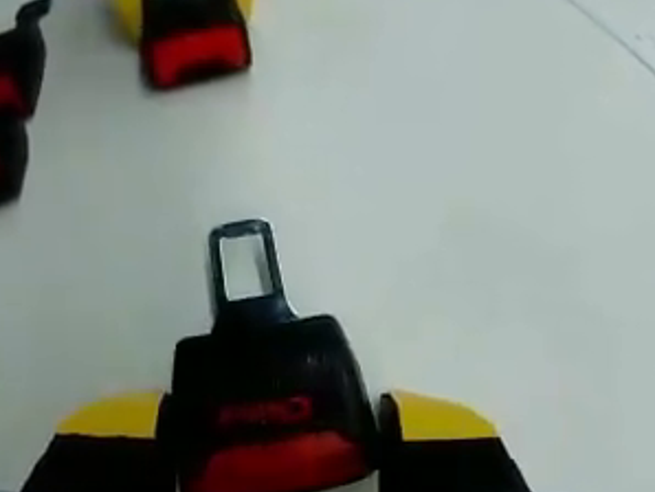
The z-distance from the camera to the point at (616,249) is 16.2 centimetres.
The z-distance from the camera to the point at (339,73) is 21.2 centimetres.
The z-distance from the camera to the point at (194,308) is 14.5 centimetres.
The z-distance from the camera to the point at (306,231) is 16.2 centimetres.
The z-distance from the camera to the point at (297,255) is 15.7 centimetres.
